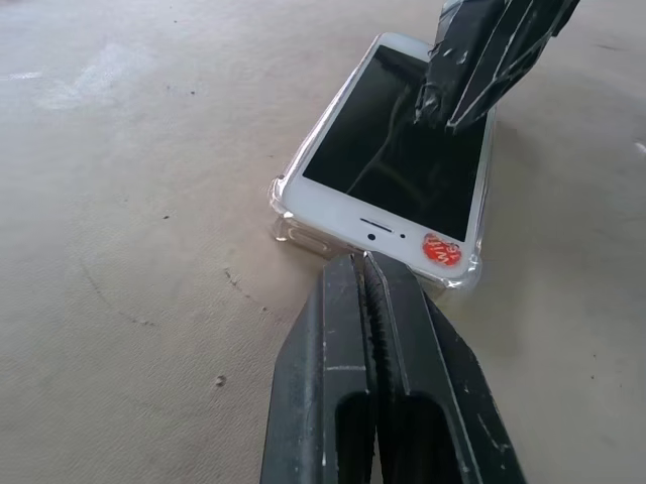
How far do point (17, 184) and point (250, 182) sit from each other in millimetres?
63

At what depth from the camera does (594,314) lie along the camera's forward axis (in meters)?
0.112

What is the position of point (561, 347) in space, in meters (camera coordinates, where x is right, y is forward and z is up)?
(0.062, 0.103, -0.027)

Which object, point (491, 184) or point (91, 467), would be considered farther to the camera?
point (491, 184)

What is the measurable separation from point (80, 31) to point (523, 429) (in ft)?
0.663

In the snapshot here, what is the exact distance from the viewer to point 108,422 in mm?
76

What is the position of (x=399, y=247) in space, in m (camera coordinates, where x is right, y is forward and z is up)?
(0.021, 0.110, -0.001)

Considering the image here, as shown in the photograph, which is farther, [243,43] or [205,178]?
[243,43]

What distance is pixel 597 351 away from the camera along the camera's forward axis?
0.341 ft

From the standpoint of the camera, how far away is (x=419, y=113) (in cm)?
13.9

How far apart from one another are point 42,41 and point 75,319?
0.121 meters

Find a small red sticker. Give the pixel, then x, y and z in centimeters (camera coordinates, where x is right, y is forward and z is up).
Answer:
(435, 249), at (3.1, 11.0, -0.2)

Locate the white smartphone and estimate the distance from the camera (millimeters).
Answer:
[398, 166], 126 millimeters

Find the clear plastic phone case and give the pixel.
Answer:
(283, 230)

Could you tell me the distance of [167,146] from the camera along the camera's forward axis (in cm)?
12.6

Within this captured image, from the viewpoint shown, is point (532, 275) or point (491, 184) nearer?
point (532, 275)

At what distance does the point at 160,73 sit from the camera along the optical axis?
0.149 m

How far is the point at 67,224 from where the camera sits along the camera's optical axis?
4.00 inches

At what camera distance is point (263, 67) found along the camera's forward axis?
6.50 inches

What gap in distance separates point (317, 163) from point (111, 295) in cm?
6.7
